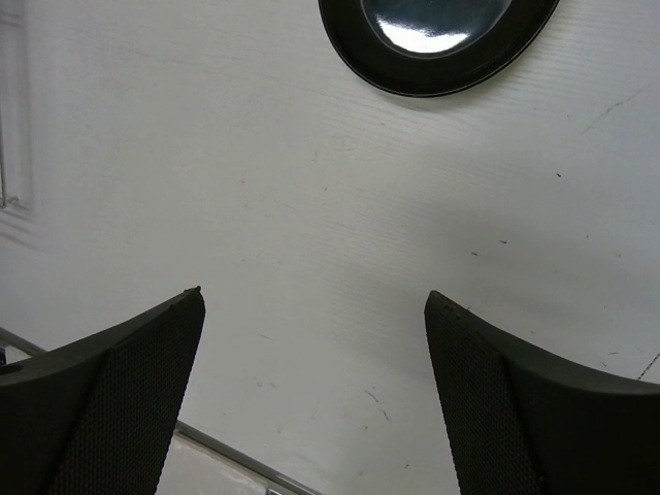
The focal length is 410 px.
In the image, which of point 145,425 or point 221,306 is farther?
point 221,306

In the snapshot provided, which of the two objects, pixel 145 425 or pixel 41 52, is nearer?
pixel 145 425

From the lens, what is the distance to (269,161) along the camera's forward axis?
0.341 metres

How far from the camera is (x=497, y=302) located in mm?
307

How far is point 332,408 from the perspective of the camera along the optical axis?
1.275 ft

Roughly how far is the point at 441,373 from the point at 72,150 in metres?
0.443

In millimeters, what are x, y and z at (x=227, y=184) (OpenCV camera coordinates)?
(-92, -62, 362)

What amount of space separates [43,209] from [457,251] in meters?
0.451

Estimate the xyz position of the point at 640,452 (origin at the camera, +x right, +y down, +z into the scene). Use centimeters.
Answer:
(3.9, 2.5, 5.0)

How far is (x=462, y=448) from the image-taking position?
0.352 feet

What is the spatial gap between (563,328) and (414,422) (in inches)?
5.97

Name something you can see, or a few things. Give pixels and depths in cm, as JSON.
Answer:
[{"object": "black plate", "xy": [438, 35], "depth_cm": 25.6}]

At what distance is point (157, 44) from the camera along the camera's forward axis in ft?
1.142

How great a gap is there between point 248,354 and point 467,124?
0.954 ft

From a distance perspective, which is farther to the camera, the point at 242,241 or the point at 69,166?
the point at 69,166

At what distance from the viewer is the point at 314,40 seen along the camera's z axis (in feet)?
0.990

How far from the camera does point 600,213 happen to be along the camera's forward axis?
10.54 inches

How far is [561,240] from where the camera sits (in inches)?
11.04
